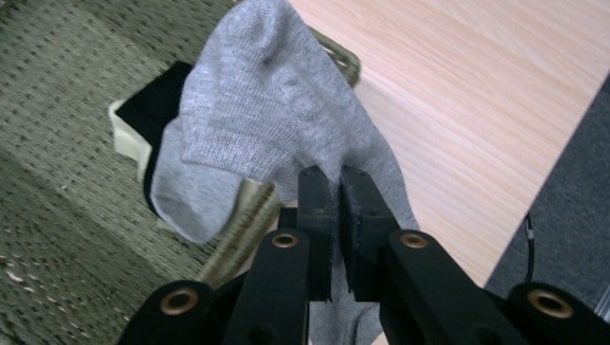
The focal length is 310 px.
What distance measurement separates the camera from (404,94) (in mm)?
319

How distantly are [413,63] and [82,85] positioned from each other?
346 millimetres

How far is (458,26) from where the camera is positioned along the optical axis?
0.331 meters

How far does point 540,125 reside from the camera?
310 millimetres

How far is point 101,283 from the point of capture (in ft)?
0.941

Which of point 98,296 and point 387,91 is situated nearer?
point 98,296

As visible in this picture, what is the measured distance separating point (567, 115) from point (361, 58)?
0.214m

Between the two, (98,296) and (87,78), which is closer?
(98,296)

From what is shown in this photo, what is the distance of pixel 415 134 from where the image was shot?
31.1 centimetres

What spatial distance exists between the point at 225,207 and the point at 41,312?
0.139 metres

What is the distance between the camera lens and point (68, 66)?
1.076ft

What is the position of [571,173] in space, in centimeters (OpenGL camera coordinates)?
(86.0, -0.3, -99.7)

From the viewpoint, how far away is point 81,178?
12.01 inches

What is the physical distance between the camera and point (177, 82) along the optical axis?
29.2cm

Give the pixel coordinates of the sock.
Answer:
[281, 122]

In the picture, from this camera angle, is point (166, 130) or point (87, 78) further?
point (87, 78)

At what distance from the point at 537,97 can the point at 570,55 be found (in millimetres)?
60

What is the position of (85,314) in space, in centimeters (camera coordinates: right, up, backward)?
(-16.8, -10.9, -23.8)
